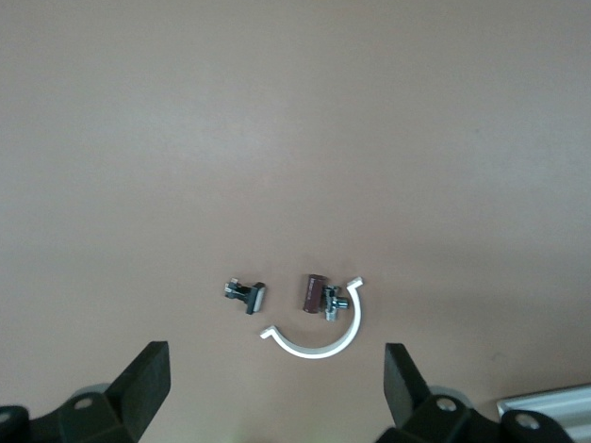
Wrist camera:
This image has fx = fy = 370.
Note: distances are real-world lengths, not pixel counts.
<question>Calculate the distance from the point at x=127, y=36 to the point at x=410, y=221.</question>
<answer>56.2 cm</answer>
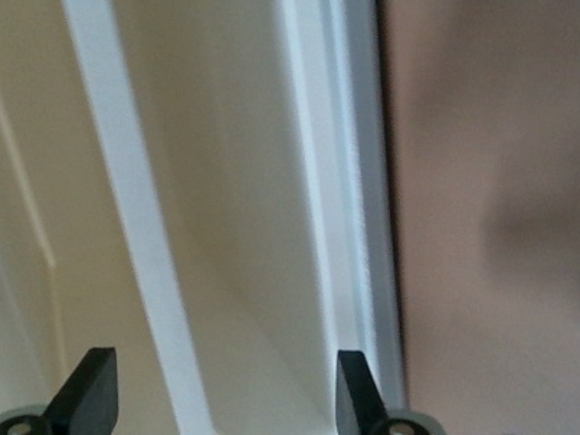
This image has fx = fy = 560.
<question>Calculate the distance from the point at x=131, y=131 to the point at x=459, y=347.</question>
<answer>13.1 cm</answer>
